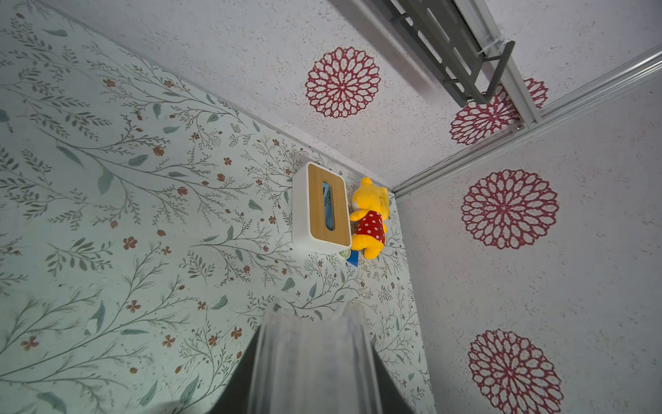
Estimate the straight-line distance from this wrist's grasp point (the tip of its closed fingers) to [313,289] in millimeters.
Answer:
390

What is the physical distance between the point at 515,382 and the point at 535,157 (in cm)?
52.2

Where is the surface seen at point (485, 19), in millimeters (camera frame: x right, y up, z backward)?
(294, 297, -396)

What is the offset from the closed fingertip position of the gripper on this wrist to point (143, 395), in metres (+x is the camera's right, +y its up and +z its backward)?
(-0.201, -0.161, -0.177)

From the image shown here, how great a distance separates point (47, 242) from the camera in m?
0.27

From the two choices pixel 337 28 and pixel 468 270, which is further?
pixel 468 270

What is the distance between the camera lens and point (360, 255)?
0.61 m

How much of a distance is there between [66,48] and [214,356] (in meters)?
0.49

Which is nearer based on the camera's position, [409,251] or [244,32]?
[244,32]

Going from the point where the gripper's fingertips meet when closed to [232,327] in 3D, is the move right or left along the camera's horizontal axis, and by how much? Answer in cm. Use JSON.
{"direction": "left", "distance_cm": 12.6}

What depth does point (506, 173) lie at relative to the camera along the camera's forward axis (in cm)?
64.8

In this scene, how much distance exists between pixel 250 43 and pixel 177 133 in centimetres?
21.0

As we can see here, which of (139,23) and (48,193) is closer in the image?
(48,193)

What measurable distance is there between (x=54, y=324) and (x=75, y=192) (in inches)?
5.86

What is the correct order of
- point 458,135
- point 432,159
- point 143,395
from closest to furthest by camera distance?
1. point 143,395
2. point 458,135
3. point 432,159

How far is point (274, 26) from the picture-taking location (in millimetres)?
417

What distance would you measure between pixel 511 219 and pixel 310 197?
1.816 feet

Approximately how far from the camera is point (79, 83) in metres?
0.35

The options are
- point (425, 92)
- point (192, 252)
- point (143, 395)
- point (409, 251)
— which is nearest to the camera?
point (143, 395)

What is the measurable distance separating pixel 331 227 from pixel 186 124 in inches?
13.34

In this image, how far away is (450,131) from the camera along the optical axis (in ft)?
2.15

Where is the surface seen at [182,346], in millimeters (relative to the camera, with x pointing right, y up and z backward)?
(-178, -178, -311)

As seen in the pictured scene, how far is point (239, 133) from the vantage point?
1.630ft

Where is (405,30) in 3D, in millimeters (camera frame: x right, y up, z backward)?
(136, 243, -344)

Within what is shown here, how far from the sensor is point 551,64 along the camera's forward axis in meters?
0.49

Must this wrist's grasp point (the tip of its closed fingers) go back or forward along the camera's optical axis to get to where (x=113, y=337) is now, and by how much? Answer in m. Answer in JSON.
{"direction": "forward", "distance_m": 0.179}

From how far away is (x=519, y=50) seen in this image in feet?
1.53
